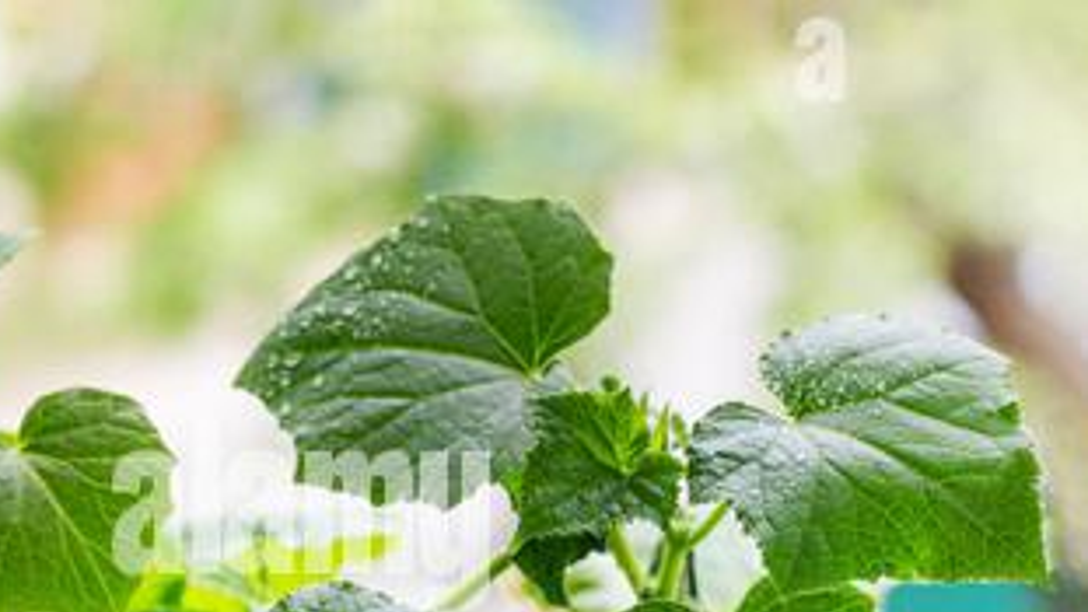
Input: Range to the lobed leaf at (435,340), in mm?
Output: 1165 mm
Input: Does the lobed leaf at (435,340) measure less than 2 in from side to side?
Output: no
